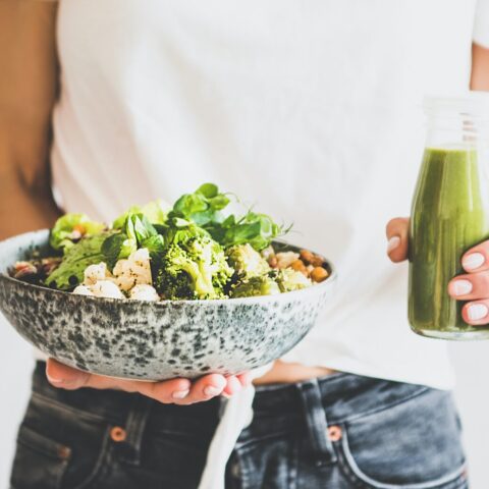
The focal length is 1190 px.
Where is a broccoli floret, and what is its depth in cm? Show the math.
Pixel: (193, 266)
Opposite edges: (184, 227), (200, 297)
Size in the image = √((200 - 184)² + (297 - 227)²) = 72 px
Real size ≈ 4.6 cm
Distance = focal length × real size / size in the image = 1190 × 4.6 / 72 = 76.0 cm
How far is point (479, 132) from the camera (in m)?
0.825
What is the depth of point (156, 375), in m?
0.765
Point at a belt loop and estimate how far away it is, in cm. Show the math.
Pixel: (316, 422)
Opposite edges: (307, 381), (326, 464)
Size in the image = √((326 - 307)² + (464 - 381)²) = 85 px
Real size ≈ 6.7 cm
Distance = focal length × real size / size in the image = 1190 × 6.7 / 85 = 93.8 cm
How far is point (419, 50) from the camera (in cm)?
92.8
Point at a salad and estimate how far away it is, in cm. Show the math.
Pixel: (173, 254)
Opposite edges: (14, 266), (320, 257)
Size in the image = √((320 - 14)² + (266 - 257)²) = 306 px
Real size ≈ 20.1 cm
Distance = focal length × real size / size in the image = 1190 × 20.1 / 306 = 78.2 cm
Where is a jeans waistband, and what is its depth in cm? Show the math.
Pixel: (265, 404)
Opposite edges: (39, 395), (427, 389)
Size in the image = √((427 - 39)² + (395 - 389)²) = 388 px
Real size ≈ 31.1 cm
Distance = focal length × real size / size in the image = 1190 × 31.1 / 388 = 95.4 cm
